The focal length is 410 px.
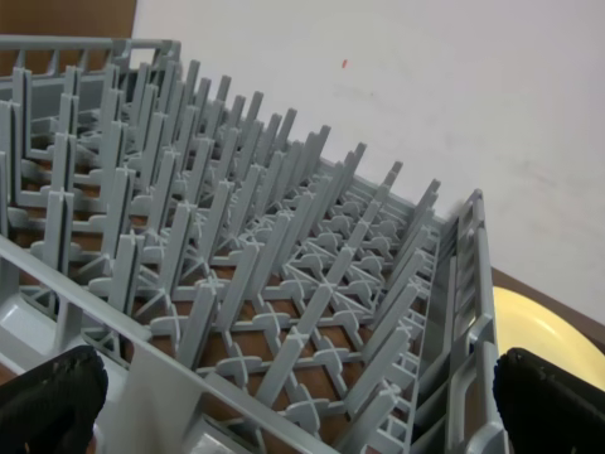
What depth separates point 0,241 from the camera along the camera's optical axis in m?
0.177

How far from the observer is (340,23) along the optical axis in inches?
21.88

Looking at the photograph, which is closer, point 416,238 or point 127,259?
point 127,259

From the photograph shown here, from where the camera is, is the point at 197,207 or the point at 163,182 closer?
the point at 163,182

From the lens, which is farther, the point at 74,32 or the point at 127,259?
the point at 74,32

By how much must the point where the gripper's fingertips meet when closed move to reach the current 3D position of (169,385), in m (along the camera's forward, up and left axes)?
(0.071, -0.031, 0.052)

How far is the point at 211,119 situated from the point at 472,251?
1.186 feet

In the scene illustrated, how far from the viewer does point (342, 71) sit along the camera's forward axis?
1.891 feet

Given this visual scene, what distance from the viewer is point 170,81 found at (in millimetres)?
560

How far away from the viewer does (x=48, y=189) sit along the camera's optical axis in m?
0.341

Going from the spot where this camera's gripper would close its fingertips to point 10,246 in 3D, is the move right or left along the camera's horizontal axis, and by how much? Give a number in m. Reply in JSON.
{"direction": "left", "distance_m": 0.126}

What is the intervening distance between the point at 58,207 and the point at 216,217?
119mm

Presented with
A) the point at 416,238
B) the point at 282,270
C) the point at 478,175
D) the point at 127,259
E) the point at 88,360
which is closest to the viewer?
the point at 88,360

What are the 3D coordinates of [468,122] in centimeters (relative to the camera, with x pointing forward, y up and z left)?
(54.5, 13.8, -21.9)

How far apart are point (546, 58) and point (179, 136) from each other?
449mm

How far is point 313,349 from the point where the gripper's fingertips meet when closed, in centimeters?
22.8

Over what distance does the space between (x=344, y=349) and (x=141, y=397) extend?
0.566 ft

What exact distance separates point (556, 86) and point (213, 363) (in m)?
0.506

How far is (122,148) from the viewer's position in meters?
0.346

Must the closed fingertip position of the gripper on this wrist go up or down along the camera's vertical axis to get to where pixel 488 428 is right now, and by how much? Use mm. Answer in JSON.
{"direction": "down", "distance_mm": 65}

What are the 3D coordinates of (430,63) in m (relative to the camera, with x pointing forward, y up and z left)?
(0.537, 0.214, -0.167)

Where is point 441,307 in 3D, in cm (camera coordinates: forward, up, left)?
(38.5, -7.5, -13.0)

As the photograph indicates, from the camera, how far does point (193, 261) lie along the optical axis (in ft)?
1.121

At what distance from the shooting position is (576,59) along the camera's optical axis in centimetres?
48.4

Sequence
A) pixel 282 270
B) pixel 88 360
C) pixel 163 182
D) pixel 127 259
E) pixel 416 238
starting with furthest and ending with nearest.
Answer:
pixel 416 238, pixel 282 270, pixel 163 182, pixel 127 259, pixel 88 360

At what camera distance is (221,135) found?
0.558 meters

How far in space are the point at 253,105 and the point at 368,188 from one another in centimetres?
20.1
